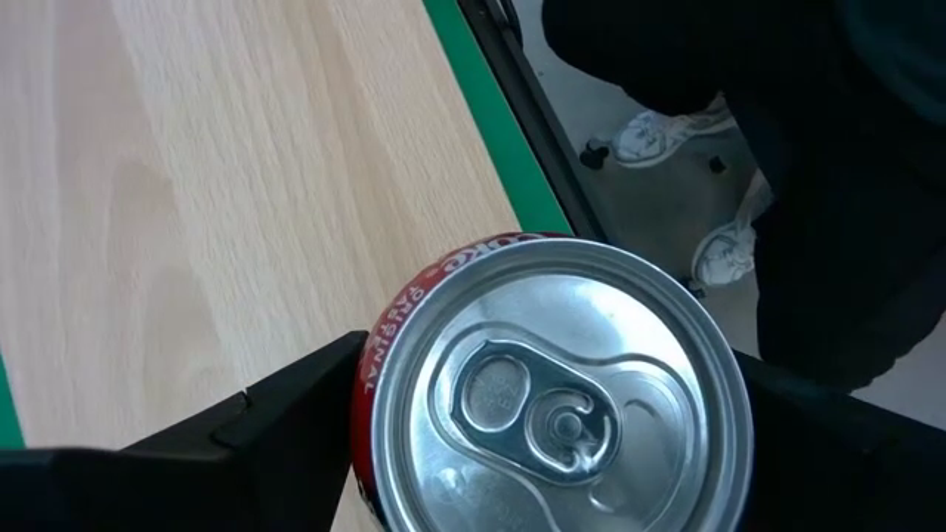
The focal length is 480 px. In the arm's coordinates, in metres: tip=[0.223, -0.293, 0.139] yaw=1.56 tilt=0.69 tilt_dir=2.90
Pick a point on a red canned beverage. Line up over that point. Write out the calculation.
Red canned beverage: at (555, 390)
Where the gripper would land: (521, 354)
Error right in the picture ~ -0.002 m
Error up in the picture ~ -0.010 m
Picture right, in the arm's axes = (cos(yaw), sin(yaw)) = (cos(1.56), sin(1.56)) = (0.011, 1.000)
Picture up, in the arm's axes = (-sin(yaw), cos(yaw)) = (-1.000, 0.011)
Move = error right * picture right + error up * picture up = -0.002 * (0.011, 1.000) + (-0.010) * (-1.000, 0.011) = (0.010, -0.002) m
Target = tip + move = (0.223, -0.293) + (0.010, -0.002) = (0.233, -0.295) m
Distance to move = sqrt(0.010**2 + (-0.002)**2) = 0.010 m
Lined up already (within 0.02 m)? 0.010 < 0.02, so yes
